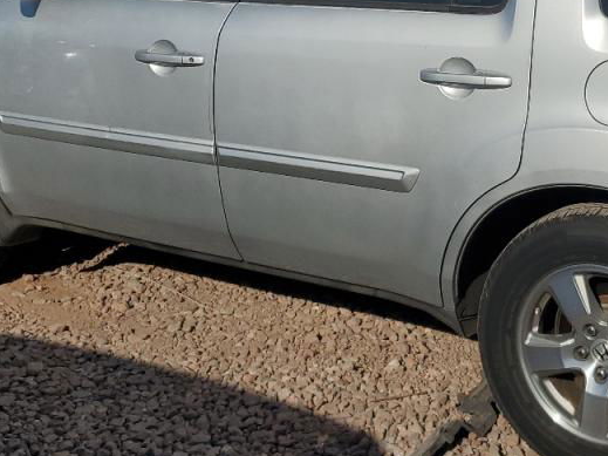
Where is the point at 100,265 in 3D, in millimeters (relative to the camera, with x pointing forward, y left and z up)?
(5683, 899, -159)

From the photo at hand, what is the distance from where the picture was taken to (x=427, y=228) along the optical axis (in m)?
3.75

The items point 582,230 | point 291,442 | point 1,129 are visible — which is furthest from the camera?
point 1,129

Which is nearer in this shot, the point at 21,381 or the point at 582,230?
the point at 582,230

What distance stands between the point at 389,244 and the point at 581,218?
713mm

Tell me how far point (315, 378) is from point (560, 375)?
1.10 m

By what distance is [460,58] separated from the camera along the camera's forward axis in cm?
354

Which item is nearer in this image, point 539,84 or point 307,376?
point 539,84

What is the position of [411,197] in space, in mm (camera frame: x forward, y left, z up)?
(3748, -329, 92)

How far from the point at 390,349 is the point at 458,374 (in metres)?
0.33

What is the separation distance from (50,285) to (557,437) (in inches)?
103

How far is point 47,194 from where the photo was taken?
4.81 metres

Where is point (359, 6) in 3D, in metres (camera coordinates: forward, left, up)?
(3.83, -0.17, 0.70)

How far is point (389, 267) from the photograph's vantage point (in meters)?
3.93

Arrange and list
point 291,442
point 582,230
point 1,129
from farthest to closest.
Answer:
point 1,129 > point 291,442 > point 582,230

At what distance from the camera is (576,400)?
3.60 meters

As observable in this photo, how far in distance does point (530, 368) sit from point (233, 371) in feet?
4.26

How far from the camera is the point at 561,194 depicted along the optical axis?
3.50 m

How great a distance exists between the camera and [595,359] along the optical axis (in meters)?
3.48

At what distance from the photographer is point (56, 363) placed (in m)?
4.63

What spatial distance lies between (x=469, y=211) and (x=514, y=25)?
0.57 meters

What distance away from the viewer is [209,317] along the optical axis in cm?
504
